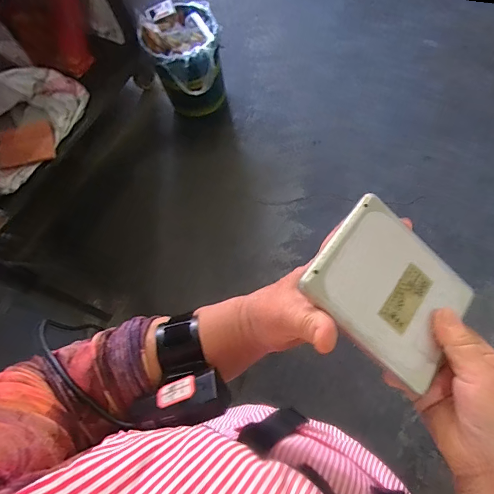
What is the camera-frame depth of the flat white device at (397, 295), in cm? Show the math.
Edge pixels: (314, 256), (436, 373)
True size across the line of sight ~ 13.0 cm
Apparent size = sqrt((436 - 314)**2 + (373 - 256)**2) = 169 px
Focal length ~ 350 px
Depth = focal length * true size / apparent size = 350 * 13.0 / 169 = 26.9 cm
